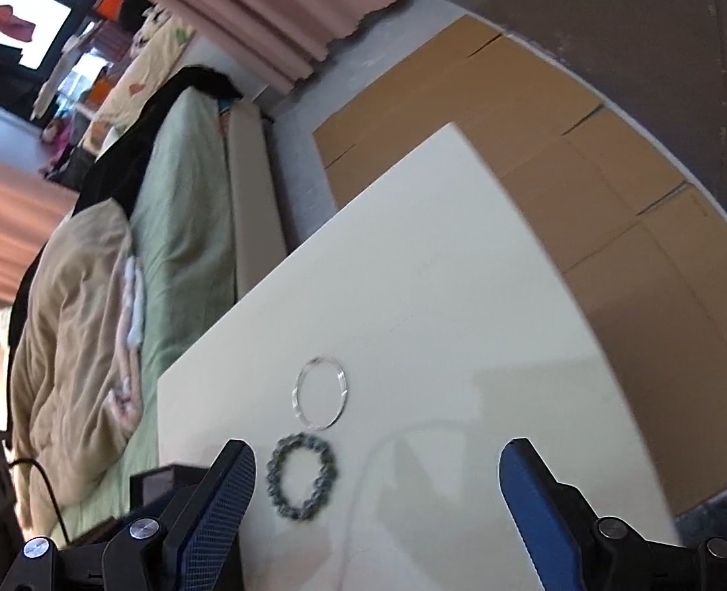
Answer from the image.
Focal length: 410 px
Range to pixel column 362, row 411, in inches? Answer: Close to 9.9 inches.
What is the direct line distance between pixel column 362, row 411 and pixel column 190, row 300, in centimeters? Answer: Straight line: 47.8 centimeters.
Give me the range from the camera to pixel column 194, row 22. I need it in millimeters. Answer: Roughly 1147 millimeters from the viewpoint.
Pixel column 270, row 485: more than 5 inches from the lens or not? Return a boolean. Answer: True
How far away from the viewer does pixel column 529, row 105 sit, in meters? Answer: Estimated at 0.805 meters.
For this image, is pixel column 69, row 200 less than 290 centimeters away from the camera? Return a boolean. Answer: True
